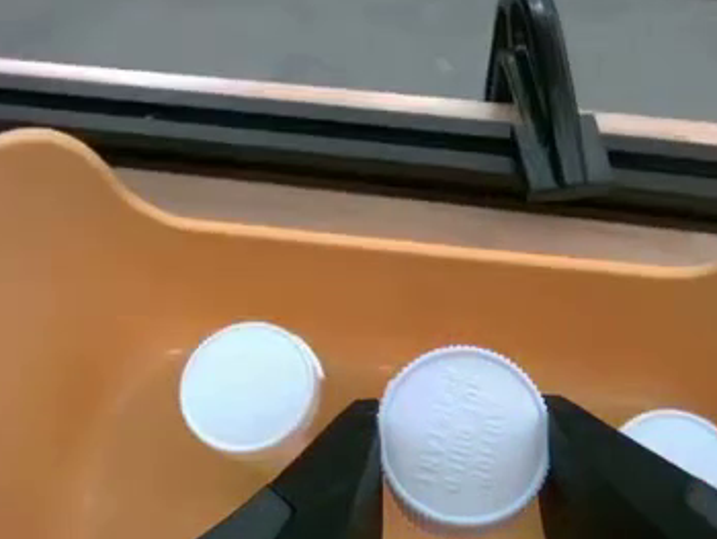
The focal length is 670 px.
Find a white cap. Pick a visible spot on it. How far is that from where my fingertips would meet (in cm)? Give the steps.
Where the fingertips would meet: at (473, 436), depth ~ 10.9 cm
White cap: at (464, 415), depth ~ 9.9 cm
Forward = object depth - fingertip depth = 9.9 - 10.9 = -1.0 cm
Right of the fingertips ~ -0.2 cm
Down from the fingertips ~ -0.5 cm
Total distance = sqrt(forward**2 + right**2 + down**2) = sqrt((-1.0)**2 + (-0.2)**2 + (-0.5)**2) = 1.1 cm
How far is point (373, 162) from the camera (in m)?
0.209
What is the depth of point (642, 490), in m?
0.073
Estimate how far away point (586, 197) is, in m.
0.196
